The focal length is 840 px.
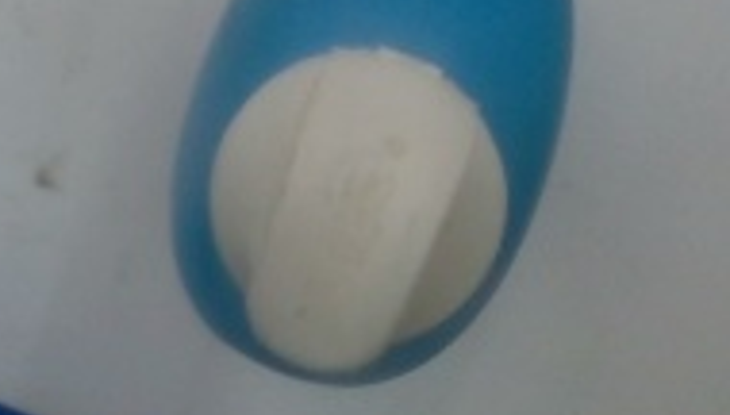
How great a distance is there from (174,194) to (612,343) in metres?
0.156

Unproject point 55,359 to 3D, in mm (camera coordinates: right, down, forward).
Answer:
(-111, 55, 294)

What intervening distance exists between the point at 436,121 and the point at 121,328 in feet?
0.747

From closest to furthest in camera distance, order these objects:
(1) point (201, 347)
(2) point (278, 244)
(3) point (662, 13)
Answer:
(2) point (278, 244) → (3) point (662, 13) → (1) point (201, 347)

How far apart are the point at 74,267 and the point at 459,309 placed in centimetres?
22.0

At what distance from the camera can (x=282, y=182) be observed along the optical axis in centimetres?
8.7

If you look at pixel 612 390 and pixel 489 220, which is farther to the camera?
pixel 612 390

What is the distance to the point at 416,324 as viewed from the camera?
91 mm

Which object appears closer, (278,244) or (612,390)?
(278,244)

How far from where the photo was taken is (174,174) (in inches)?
11.07

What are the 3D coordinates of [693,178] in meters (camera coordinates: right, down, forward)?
(0.105, -0.010, 0.284)

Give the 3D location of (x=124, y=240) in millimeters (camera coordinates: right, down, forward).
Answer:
(-84, 11, 285)

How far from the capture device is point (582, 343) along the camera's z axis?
0.295m

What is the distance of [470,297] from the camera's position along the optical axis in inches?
3.95

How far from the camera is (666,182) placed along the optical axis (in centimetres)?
28.5

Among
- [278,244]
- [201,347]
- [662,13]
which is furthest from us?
[201,347]

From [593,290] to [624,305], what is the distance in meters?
0.011

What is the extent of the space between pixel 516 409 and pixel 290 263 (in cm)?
23.0

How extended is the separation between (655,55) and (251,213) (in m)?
0.219

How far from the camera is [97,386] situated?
0.971 feet

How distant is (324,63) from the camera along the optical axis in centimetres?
9.3

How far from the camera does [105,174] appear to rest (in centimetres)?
28.1
